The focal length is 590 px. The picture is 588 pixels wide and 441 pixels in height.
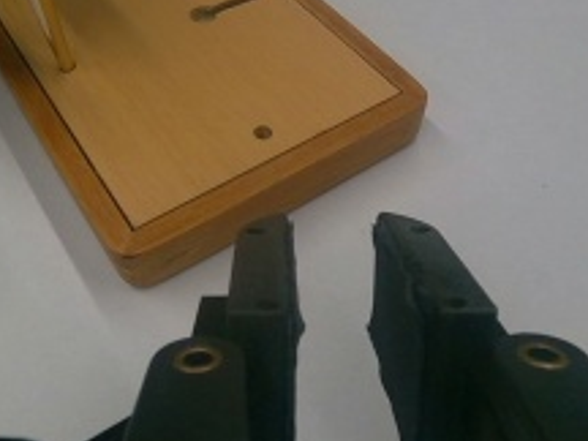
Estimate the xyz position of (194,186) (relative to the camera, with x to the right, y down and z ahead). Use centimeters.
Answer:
(-3.0, -1.0, 18.1)

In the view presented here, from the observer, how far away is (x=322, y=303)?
7.21 inches

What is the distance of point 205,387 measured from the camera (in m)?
0.064

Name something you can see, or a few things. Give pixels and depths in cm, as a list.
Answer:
- pin [50,23]: 20.3 cm
- board [202,72]: 21.1 cm

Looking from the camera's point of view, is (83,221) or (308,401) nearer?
(308,401)

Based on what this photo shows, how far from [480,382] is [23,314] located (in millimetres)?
148

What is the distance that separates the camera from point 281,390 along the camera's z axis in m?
0.074

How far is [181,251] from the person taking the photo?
0.581 ft

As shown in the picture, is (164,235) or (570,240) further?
(570,240)

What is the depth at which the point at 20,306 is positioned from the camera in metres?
0.179

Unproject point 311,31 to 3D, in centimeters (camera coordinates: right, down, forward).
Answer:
(0.7, -7.2, 22.5)

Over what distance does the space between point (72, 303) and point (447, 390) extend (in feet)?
0.446

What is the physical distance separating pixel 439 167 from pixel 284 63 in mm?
67

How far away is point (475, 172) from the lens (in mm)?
214

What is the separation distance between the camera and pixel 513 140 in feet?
0.732

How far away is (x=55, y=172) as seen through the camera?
209mm

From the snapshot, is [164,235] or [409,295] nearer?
[409,295]

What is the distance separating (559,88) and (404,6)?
0.253 ft
